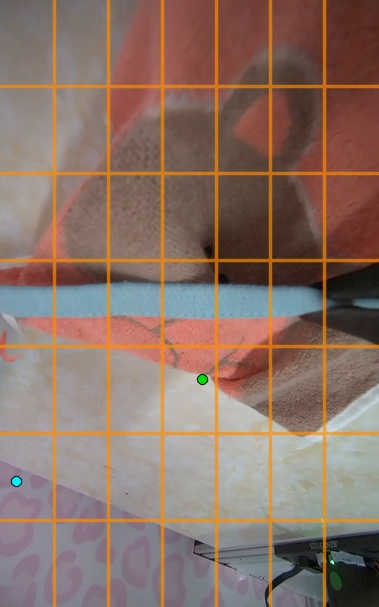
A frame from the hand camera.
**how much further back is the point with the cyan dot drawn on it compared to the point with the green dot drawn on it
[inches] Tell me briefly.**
9.9 in, approximately.

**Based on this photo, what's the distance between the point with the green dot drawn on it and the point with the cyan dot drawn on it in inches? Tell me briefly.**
The distance is about 19.9 in.

